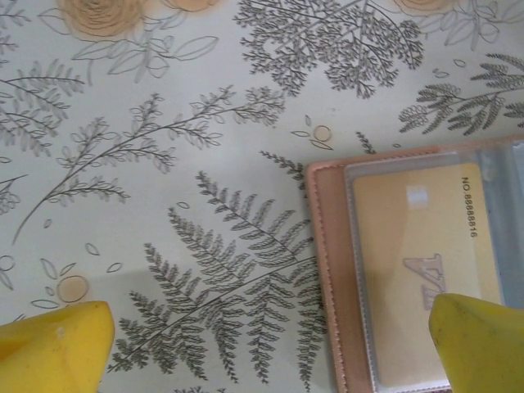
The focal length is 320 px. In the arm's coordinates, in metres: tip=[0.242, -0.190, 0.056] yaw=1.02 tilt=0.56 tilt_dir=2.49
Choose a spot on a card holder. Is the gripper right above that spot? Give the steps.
Card holder: at (323, 271)
Going straight down, the gripper lands at: (264, 288)
Gap right in the picture ≈ 0.025 m
Gap up in the picture ≈ 0.007 m
Picture right, in the arm's axes = (cos(yaw), sin(yaw)) = (cos(1.02), sin(1.02)) = (0.523, 0.852)
Picture up, in the arm's axes = (-sin(yaw), cos(yaw)) = (-0.852, 0.523)
Move = gap right × picture right + gap up × picture up = 0.025 × (0.523, 0.852) + 0.007 × (-0.852, 0.523) = (0.007, 0.025) m
Target = tip + move = (0.242, -0.190) + (0.007, 0.025) = (0.249, -0.165) m
Length of the move = √(0.007² + 0.025²) = 0.026 m
Lined up (within 0.02 m)? 0.026 ≥ 0.02, so no
